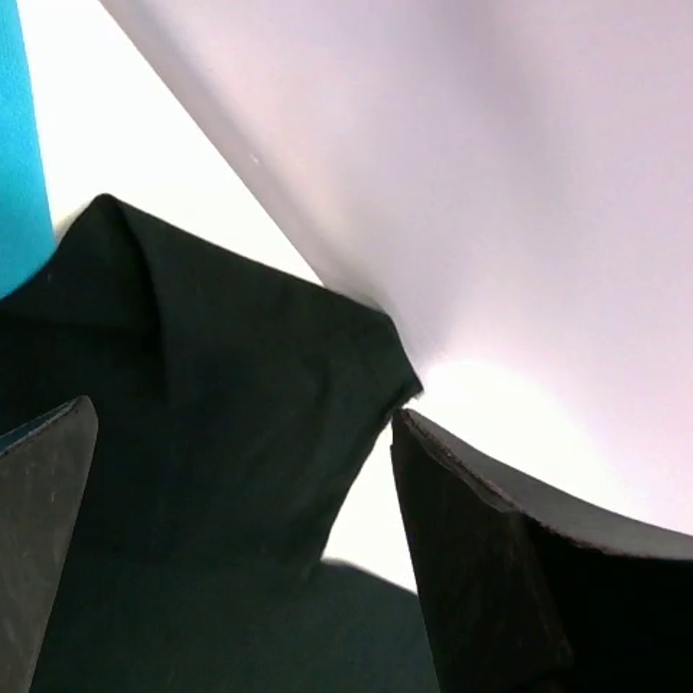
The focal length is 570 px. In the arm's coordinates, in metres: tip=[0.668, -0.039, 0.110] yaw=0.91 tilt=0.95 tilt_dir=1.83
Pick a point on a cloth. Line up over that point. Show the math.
Cloth: pixel (244, 389)
Where the gripper would land: (110, 367)
Gap right in the picture ≈ 0.061 m
Gap up in the picture ≈ -0.017 m
Picture right, in the arm's axes = (cos(yaw), sin(yaw)) = (cos(0.91), sin(0.91)) = (0.614, 0.790)
Picture up, in the arm's axes = (-sin(yaw), cos(yaw)) = (-0.790, 0.614)
Move = gap right × picture right + gap up × picture up = 0.061 × (0.614, 0.790) + (-0.017) × (-0.790, 0.614) = (0.051, 0.038) m
New position = tip + move = (0.668, -0.039) + (0.051, 0.038) = (0.719, -0.001) m
Distance to move = √(0.051² + 0.038²) = 0.064 m
Already lined up (within 0.02 m)? 0.064 ≥ 0.02, so no
